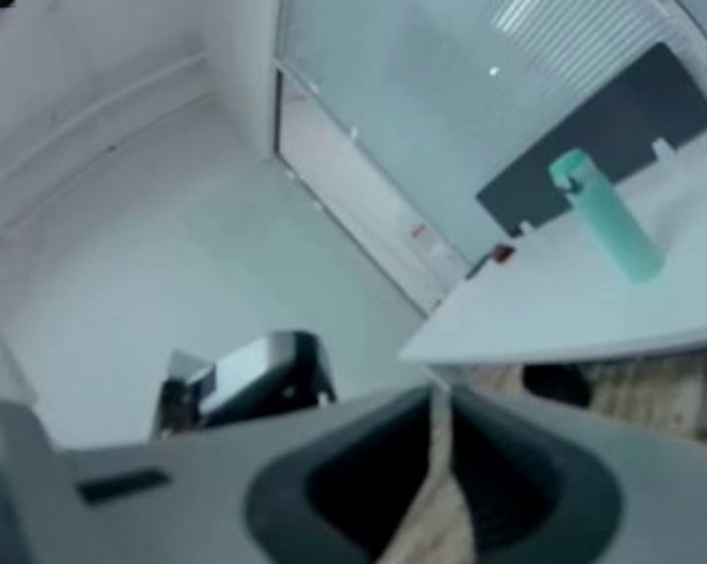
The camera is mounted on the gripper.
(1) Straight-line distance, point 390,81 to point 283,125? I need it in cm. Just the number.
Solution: 140.1
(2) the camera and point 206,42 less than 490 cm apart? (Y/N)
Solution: Y
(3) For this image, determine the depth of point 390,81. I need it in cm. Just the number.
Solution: 103.3
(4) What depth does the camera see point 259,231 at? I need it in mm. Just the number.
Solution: 2267
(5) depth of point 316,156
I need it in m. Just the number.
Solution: 2.319
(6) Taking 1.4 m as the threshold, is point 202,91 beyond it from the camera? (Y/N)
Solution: Y
